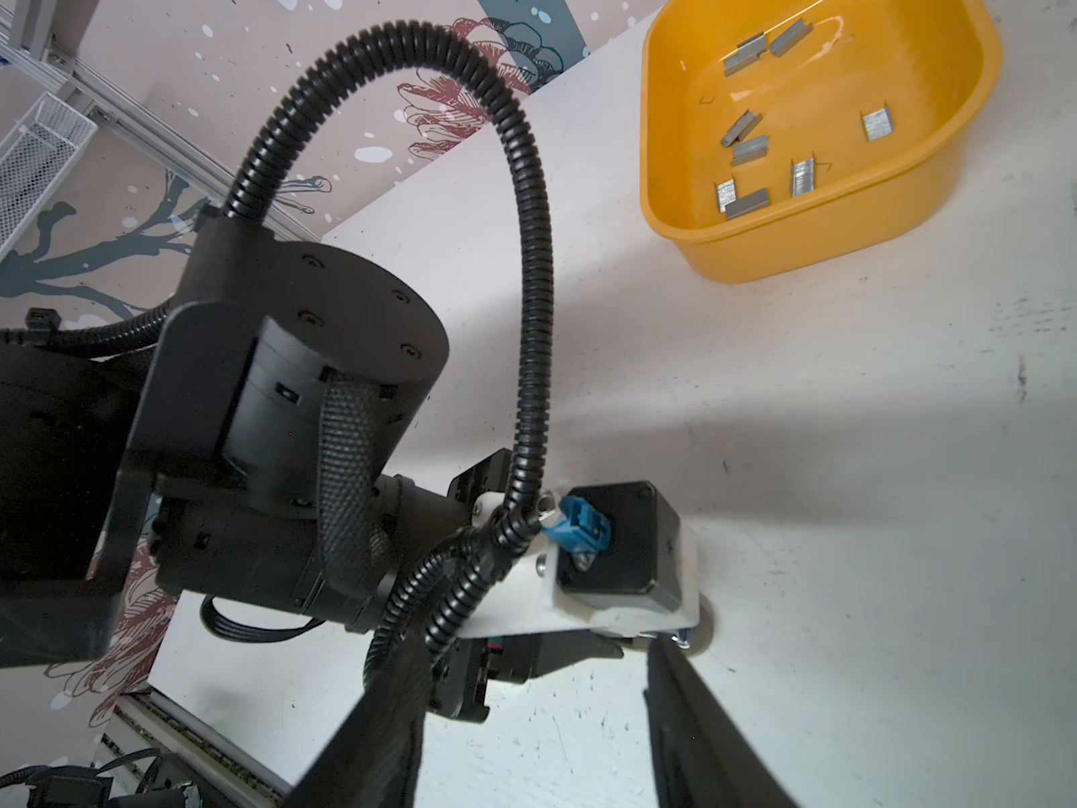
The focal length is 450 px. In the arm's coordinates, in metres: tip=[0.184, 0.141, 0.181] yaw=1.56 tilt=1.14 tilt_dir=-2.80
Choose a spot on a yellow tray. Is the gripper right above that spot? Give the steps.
Yellow tray: at (821, 231)
Where the gripper would land: (755, 676)
Offset right in the image: about 0.090 m
Offset up in the image: about 0.185 m
Image right, in the arm's axes = (cos(yaw), sin(yaw)) = (cos(1.56), sin(1.56)) = (0.011, 1.000)
Image up, in the arm's axes = (-sin(yaw), cos(yaw)) = (-1.000, 0.011)
Move = offset right * image right + offset up * image up = 0.090 * (0.011, 1.000) + 0.185 * (-1.000, 0.011) = (-0.184, 0.092) m
Goal = tip + move = (0.184, 0.141) + (-0.184, 0.092) = (0.000, 0.233) m
Length of the move = sqrt((-0.184)^2 + 0.092^2) = 0.206 m
Lined up (within 0.02 m)? 0.206 >= 0.02, so no
